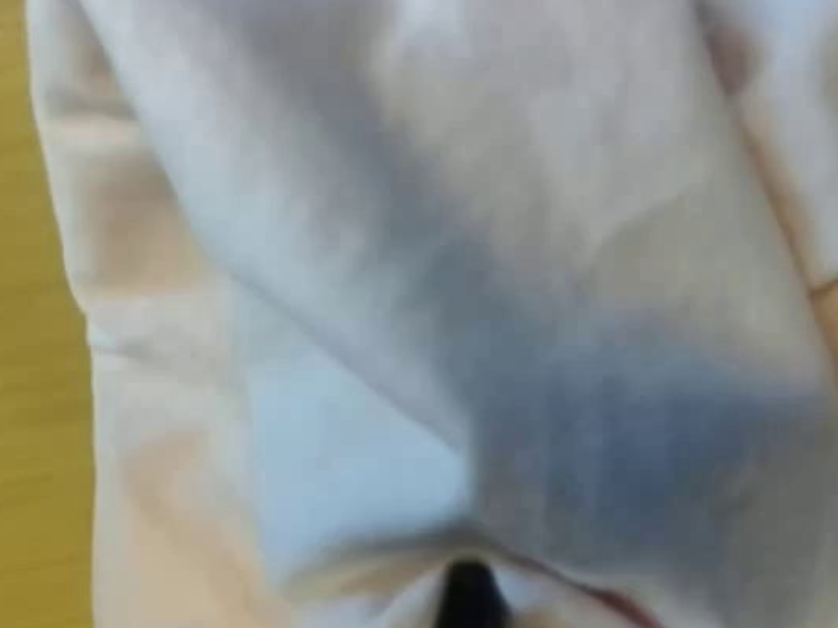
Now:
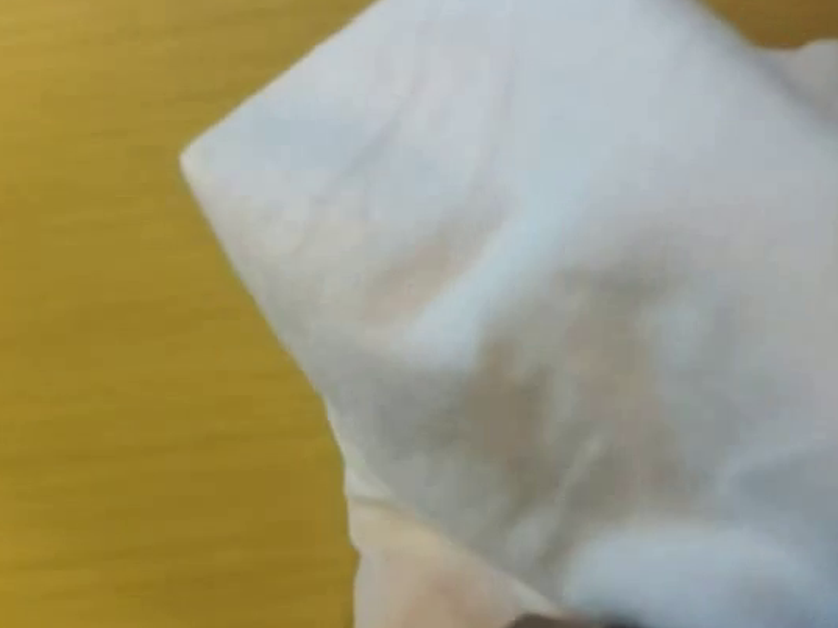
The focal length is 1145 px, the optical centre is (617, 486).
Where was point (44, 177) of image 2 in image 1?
hidden
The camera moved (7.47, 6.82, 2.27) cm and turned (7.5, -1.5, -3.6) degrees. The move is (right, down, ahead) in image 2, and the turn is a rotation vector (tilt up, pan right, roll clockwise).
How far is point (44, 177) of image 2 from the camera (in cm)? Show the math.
Match in image 1: hidden, so can't triangulate
Estimated depth ~ 21.0 cm
